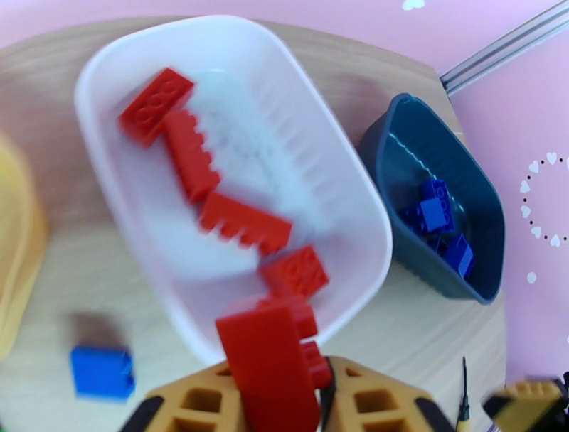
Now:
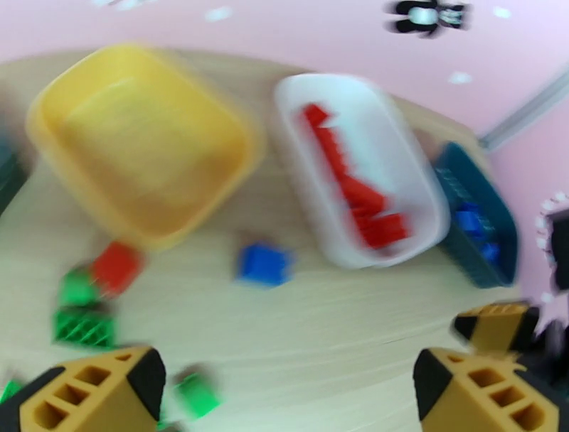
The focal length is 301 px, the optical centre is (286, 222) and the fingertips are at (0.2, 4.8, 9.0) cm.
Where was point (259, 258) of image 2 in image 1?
[88, 367]
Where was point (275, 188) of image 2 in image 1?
[107, 233]
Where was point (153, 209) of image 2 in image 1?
out of view
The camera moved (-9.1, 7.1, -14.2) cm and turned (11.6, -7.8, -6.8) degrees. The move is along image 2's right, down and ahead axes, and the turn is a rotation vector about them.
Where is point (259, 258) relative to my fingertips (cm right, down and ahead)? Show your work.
Same point in image 1: (88, 367)
Lens distortion: too large to triangulate
Estimated depth ≈ 27.1 cm
Right of the camera = (x − centre x) × depth ÷ focal length = (259 − 286) × 27.1 ÷ 301 = -2.4 cm
Down from the camera = (y − centre y) × depth ÷ focal length = (258 − 222) × 27.1 ÷ 301 = 3.2 cm
From the fingertips = (right, down, depth) − fingertips = (-2.4, 3.2, 27.1) − (0.2, 4.8, 9.0) = (-2.6, -1.6, 18.1) cm
Between the fingers? no
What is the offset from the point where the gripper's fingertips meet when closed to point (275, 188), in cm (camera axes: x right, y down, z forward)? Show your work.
Same point in image 1: (107, 233)
Lens distortion: too large to triangulate
Estimated depth ≈ 33.9 cm
Right of the camera = (x − centre x) × depth ÷ focal length = (275 − 286) × 33.9 ÷ 301 = -1.2 cm
Down from the camera = (y − centre y) × depth ÷ focal length = (188 − 222) × 33.9 ÷ 301 = -3.8 cm
From the fingertips = (right, down, depth) − fingertips = (-1.2, -3.8, 33.9) − (0.2, 4.8, 9.0) = (-1.4, -8.6, 24.9) cm
Between the fingers? no
